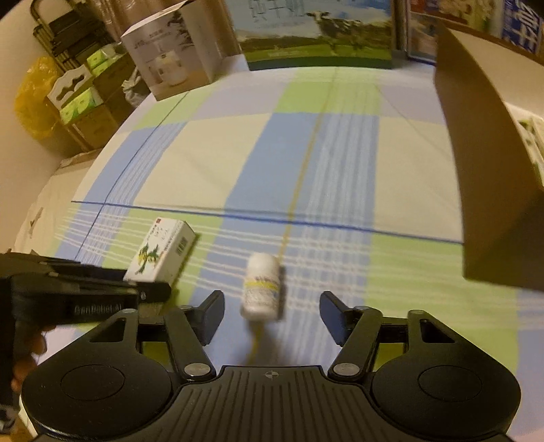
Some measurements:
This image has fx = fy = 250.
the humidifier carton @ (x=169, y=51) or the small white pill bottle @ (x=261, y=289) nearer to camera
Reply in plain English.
Of the small white pill bottle @ (x=261, y=289) and the humidifier carton @ (x=169, y=51), the one nearer the lens is the small white pill bottle.

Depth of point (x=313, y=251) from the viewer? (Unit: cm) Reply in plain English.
The range from the camera to point (x=313, y=251) is 21.1 cm.

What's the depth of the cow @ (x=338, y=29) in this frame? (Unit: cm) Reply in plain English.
The cow @ (x=338, y=29) has a depth from the camera of 30.4 cm.

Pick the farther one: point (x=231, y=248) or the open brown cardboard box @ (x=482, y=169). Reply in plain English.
As for point (x=231, y=248) and the open brown cardboard box @ (x=482, y=169), the farther away is point (x=231, y=248).

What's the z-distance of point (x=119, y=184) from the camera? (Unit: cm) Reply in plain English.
Along the camera's viewing axis, point (x=119, y=184) is 33.8 cm out.

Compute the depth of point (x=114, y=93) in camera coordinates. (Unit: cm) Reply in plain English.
The camera is separated from point (x=114, y=93) by 84.5 cm.

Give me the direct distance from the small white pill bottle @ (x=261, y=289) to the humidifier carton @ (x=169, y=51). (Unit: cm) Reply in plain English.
Straight-line distance, the small white pill bottle @ (x=261, y=289) to the humidifier carton @ (x=169, y=51): 46.1 cm.

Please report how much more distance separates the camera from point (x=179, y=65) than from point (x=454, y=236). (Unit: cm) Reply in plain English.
Along the optical axis, point (x=179, y=65) is offset behind point (x=454, y=236) by 20.5 cm.

